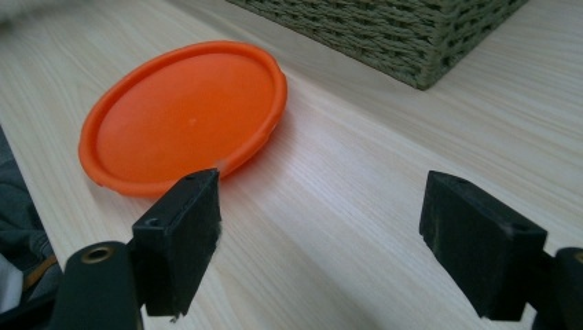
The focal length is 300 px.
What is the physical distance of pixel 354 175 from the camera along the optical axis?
7.20 inches

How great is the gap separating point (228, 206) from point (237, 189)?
0.01m

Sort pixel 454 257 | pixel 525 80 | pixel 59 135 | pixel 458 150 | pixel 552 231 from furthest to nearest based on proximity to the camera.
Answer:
pixel 59 135 > pixel 525 80 > pixel 458 150 > pixel 552 231 > pixel 454 257

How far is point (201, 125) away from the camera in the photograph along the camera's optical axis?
0.713 feet

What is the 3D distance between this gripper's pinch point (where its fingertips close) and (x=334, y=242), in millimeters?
61

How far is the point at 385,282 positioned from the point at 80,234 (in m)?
0.18

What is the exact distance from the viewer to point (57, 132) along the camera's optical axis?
0.806ft

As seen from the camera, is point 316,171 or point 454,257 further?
point 316,171

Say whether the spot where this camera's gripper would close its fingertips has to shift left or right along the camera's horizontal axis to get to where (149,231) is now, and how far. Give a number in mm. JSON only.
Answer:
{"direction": "left", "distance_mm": 39}

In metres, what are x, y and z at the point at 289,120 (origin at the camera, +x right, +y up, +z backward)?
(-0.001, 0.032, -0.217)

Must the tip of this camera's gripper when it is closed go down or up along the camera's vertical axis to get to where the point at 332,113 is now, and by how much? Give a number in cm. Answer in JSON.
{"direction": "up", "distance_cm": 4.4}

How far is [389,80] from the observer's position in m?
0.23

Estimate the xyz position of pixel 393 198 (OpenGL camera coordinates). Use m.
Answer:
(0.059, -0.019, -0.170)

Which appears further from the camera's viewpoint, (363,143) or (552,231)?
(363,143)

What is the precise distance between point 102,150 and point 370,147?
0.595ft

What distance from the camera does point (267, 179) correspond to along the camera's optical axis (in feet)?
0.62

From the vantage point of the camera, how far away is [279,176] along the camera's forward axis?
190mm

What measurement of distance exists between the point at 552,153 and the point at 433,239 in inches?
5.44

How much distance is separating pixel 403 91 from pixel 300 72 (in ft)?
0.27

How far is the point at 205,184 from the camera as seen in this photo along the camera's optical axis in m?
0.08

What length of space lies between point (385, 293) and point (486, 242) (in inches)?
3.33

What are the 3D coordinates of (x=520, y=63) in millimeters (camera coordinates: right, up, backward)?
(169, 74, -218)

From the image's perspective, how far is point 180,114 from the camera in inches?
8.94

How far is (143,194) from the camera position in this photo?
0.17 m

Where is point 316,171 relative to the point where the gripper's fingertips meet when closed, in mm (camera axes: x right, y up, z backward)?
(7, 3, -76)

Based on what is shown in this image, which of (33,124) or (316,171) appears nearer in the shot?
(316,171)

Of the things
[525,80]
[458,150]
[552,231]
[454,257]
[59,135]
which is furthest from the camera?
[59,135]
